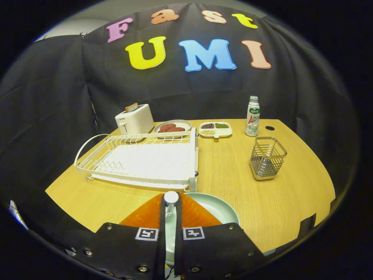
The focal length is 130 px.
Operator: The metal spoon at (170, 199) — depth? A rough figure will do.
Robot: The camera is separated from the metal spoon at (170, 199) by 114 mm.
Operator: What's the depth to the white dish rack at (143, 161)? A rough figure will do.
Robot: From the viewpoint of this photo, the white dish rack at (143, 161) is 444 mm away.
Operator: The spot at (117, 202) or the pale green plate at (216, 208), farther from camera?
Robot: Between the pale green plate at (216, 208) and the spot at (117, 202), the one that lies farther from the camera is the spot at (117, 202).
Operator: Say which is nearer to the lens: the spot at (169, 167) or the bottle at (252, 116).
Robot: Between the bottle at (252, 116) and the spot at (169, 167), the nearer to the camera turns out to be the spot at (169, 167).
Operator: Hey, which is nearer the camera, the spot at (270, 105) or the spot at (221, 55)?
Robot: Of the spot at (221, 55) and the spot at (270, 105), the one nearer the lens is the spot at (221, 55).
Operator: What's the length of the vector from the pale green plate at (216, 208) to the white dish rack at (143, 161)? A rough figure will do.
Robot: The straight-line distance between the pale green plate at (216, 208) and the white dish rack at (143, 161) is 323 mm.
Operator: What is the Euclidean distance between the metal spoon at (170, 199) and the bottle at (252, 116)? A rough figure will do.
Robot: A straight line from the metal spoon at (170, 199) to the bottle at (252, 116) would be 516 mm long.
